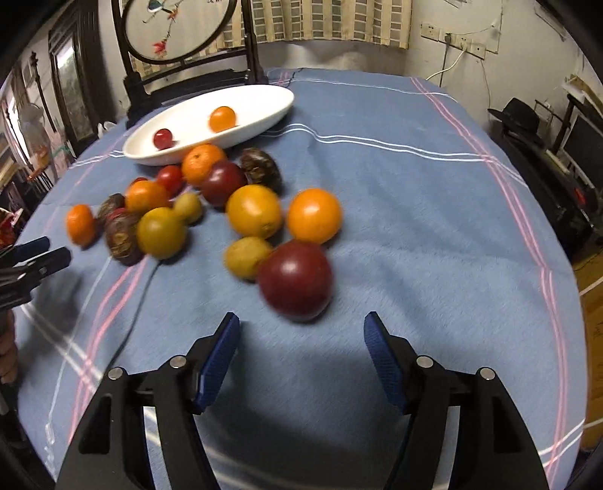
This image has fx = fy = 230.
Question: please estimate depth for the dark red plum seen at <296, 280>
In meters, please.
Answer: Approximately 0.102 m

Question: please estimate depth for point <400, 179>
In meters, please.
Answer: Approximately 0.195 m

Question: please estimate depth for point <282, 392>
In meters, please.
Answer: Approximately 0.103 m

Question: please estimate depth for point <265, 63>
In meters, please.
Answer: Approximately 0.827 m

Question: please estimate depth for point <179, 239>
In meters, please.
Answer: Approximately 0.148 m

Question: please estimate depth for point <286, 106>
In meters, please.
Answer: Approximately 0.232 m

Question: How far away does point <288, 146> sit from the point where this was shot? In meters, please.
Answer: Approximately 0.228 m

